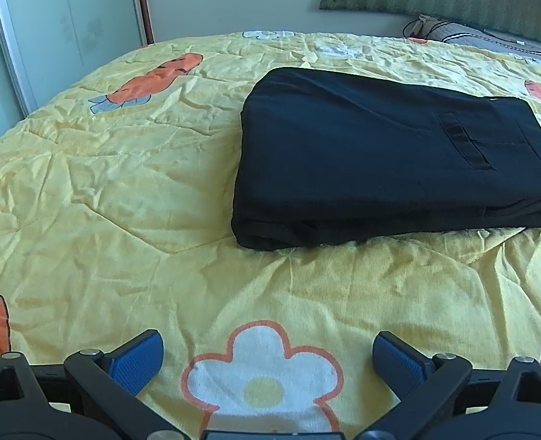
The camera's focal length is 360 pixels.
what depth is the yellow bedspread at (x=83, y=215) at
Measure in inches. Roughly 9.2 inches
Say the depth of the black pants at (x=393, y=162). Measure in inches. Roughly 8.6 inches
